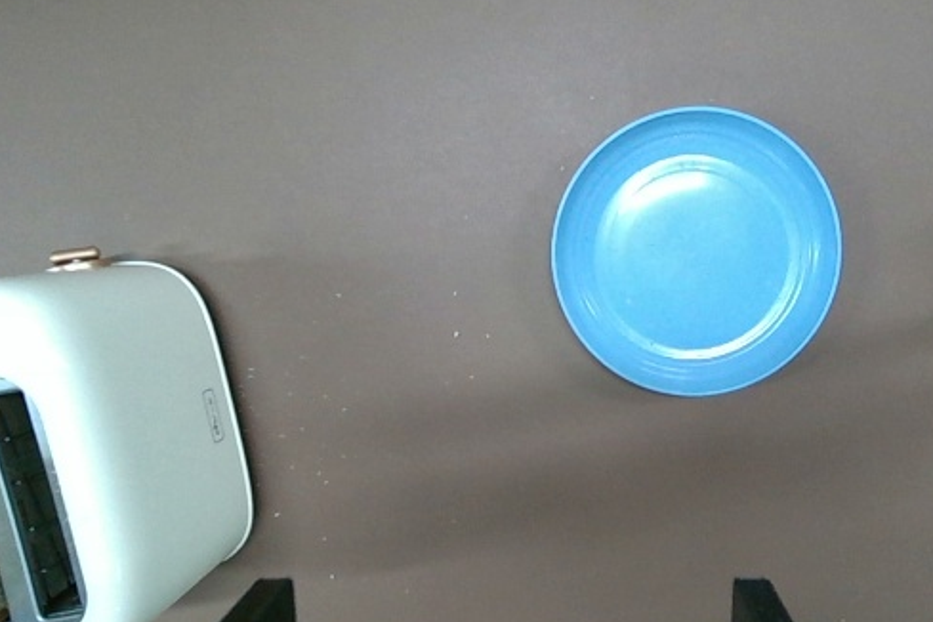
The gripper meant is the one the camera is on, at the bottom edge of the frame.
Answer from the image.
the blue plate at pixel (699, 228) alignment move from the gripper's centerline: right 106 mm and up 91 mm
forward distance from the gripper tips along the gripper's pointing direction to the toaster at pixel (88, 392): 237 mm
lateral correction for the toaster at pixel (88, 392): left
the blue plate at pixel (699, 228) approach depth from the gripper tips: 371 mm
